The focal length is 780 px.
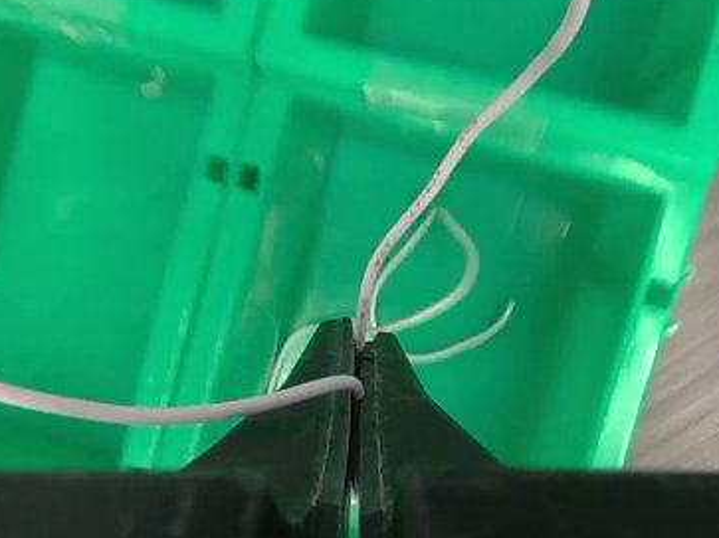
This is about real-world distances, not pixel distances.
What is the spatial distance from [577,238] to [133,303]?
0.16m

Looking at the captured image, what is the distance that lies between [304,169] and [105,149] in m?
0.10

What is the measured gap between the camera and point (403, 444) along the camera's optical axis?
9.1 centimetres

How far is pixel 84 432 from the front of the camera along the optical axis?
0.30m

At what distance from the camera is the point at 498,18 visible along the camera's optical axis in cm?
27.2

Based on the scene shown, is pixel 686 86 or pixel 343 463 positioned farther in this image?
pixel 686 86

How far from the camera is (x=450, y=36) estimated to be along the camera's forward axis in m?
0.27

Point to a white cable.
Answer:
(517, 80)

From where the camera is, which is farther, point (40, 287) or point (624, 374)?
point (40, 287)

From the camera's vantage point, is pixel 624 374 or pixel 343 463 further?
pixel 624 374

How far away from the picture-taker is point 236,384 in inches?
9.22

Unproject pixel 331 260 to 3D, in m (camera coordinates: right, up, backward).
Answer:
(-0.010, 0.003, -0.283)

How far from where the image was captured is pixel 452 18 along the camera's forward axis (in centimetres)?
27.4

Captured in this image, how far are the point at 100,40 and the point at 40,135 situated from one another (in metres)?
0.10

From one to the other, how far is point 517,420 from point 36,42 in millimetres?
223

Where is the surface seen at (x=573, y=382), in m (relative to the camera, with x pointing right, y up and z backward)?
(0.065, -0.034, -0.235)

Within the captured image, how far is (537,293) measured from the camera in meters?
0.28

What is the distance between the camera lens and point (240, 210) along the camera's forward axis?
0.685 ft
